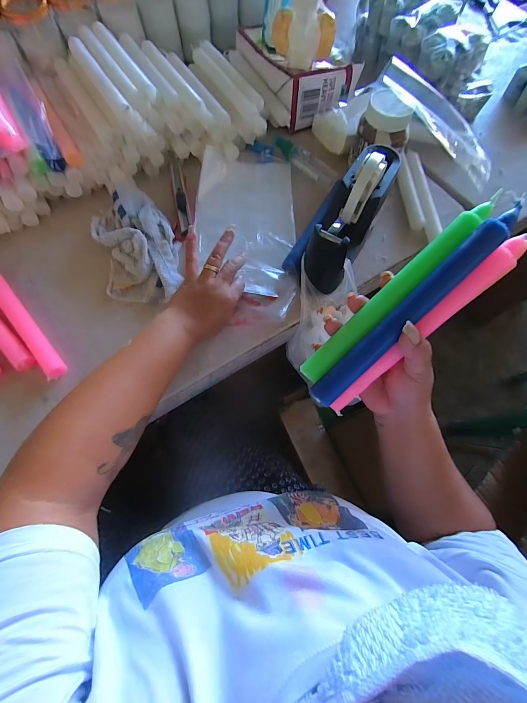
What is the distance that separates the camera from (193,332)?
1.167 feet

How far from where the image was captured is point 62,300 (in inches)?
16.99

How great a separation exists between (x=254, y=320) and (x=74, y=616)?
32.0 centimetres

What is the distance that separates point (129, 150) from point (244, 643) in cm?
60.0

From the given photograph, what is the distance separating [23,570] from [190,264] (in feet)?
1.041

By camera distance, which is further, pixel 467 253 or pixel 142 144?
pixel 142 144

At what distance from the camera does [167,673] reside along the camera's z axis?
164 millimetres

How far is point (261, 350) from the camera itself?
16.69 inches

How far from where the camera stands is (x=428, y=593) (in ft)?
0.468

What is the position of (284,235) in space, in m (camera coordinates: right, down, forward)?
(0.033, -0.181, 0.472)

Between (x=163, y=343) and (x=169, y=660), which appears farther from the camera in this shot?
(x=163, y=343)

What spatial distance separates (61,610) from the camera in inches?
7.42

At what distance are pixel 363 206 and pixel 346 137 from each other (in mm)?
224

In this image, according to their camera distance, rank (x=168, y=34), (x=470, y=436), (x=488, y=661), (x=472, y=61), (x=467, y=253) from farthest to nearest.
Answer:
(x=470, y=436), (x=168, y=34), (x=472, y=61), (x=467, y=253), (x=488, y=661)

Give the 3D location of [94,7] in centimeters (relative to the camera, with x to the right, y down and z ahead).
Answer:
(-29.2, -59.5, 52.3)

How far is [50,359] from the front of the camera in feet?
1.260

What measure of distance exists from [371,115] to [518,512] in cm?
78.7

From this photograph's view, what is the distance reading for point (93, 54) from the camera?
463mm

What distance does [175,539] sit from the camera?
24.9 centimetres

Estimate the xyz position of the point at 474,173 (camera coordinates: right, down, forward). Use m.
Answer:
(0.361, -0.304, 0.517)

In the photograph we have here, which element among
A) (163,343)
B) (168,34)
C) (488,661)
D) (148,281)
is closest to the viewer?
(488,661)

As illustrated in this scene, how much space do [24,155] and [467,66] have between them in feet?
2.449

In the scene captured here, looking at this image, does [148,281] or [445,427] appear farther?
[445,427]
